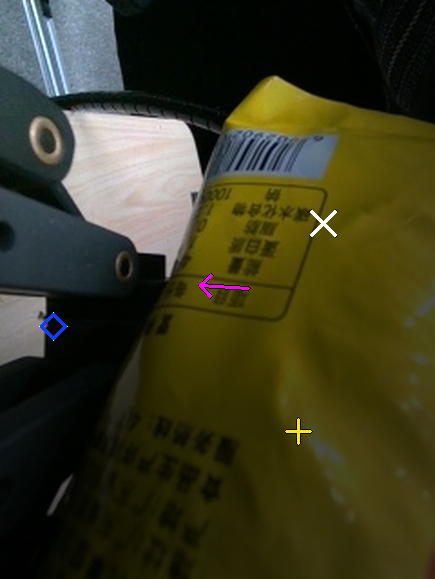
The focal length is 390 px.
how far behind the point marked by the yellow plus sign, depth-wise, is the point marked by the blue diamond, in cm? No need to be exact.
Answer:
Estimated 3 cm.
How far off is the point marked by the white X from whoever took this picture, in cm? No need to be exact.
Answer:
It's about 6 cm away.
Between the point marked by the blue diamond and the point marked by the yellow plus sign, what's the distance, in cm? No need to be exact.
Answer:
Around 6 cm.
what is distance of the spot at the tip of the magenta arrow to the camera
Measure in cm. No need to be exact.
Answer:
6 cm, roughly.
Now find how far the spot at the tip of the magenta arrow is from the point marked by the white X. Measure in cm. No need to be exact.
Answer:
Roughly 2 cm.
